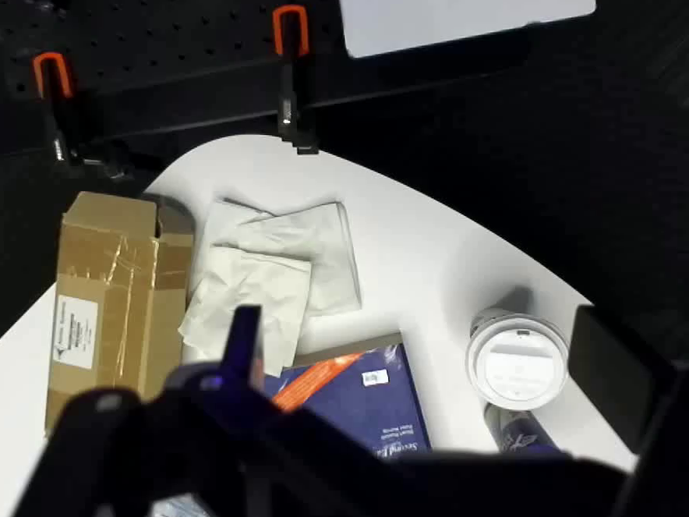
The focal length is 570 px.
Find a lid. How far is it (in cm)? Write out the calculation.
Pixel: (516, 355)
Opposite edges: (517, 314), (517, 409)
Apparent size = 409 - 314 = 95 px
Real size ~ 8.8 cm
Depth = focal length * real size / apparent size = 570 * 8.8 / 95 = 52.8 cm
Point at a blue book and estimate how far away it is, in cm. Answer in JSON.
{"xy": [363, 401], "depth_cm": 63.0}
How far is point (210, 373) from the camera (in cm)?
11.7
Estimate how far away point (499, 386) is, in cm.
52.3
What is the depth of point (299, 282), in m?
0.634
